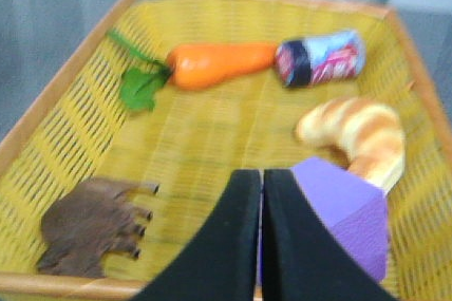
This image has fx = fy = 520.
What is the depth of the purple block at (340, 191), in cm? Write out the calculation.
True size: about 6.9 cm
Opposite edges: (314, 158), (387, 251)
Size in the image = sqrt((387 - 314)^2 + (251 - 158)^2) = 118 px
Distance from the camera = focal length * true size / size in the image = 520 * 6.9 / 118 = 30.4 cm
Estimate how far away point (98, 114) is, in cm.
41.3
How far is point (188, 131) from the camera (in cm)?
44.7
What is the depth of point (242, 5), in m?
0.563
